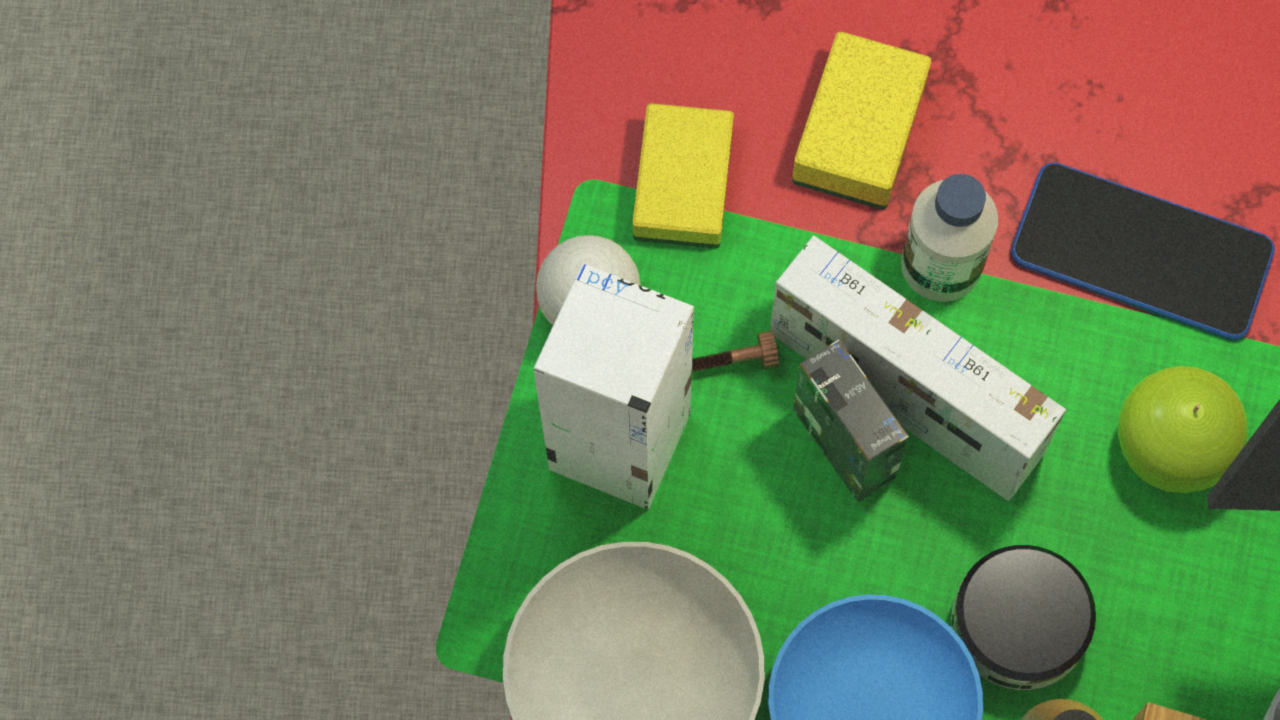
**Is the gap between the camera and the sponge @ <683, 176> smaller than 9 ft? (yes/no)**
yes

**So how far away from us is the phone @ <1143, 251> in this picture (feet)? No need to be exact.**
5 ft

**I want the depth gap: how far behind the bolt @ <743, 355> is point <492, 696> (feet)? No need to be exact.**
3 ft

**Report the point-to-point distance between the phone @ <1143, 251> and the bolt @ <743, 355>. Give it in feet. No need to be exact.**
1 ft

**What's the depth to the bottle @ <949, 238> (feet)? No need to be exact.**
5 ft

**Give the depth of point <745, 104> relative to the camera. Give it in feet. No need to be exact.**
5 ft

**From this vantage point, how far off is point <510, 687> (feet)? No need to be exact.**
5 ft

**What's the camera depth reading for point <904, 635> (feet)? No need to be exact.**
5 ft

